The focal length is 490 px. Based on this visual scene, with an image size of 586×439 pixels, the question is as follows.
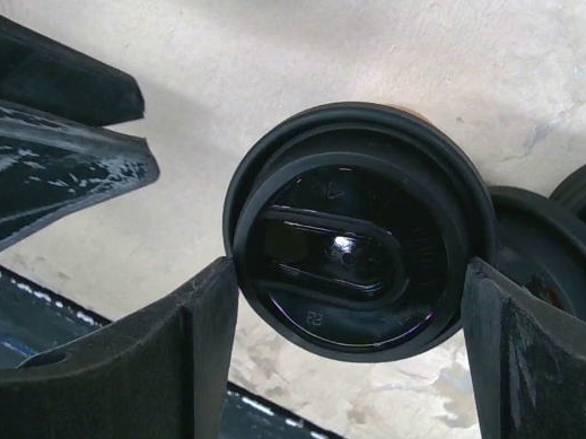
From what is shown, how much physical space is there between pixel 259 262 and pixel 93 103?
75 mm

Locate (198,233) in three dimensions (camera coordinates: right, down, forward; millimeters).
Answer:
(-55, 8, 302)

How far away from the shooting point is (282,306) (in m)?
0.154

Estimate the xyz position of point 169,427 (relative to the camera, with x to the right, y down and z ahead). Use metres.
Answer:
(-0.022, 0.038, 0.094)

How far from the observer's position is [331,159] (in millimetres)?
135

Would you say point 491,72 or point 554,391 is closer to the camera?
point 554,391

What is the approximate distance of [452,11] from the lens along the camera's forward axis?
201 millimetres

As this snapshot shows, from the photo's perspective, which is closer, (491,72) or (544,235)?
(544,235)

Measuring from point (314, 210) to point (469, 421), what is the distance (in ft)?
0.705

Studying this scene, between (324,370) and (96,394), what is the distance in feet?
0.841

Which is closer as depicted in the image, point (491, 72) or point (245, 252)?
point (245, 252)

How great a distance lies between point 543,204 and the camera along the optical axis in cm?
17.7

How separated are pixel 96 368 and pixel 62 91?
0.115 metres

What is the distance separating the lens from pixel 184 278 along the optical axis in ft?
1.052

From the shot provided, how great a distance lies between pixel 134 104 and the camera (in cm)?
17.0

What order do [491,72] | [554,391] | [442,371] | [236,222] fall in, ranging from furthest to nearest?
[442,371] > [491,72] > [236,222] > [554,391]

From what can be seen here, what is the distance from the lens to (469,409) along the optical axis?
11.10 inches

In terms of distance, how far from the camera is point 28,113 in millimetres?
130

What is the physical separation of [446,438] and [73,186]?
0.264m

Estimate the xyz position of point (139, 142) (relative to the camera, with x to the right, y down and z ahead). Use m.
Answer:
(-0.043, -0.022, 0.147)

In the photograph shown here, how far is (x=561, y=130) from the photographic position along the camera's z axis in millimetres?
203

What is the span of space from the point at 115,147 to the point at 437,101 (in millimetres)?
143

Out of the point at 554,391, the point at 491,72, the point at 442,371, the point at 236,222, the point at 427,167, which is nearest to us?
the point at 554,391
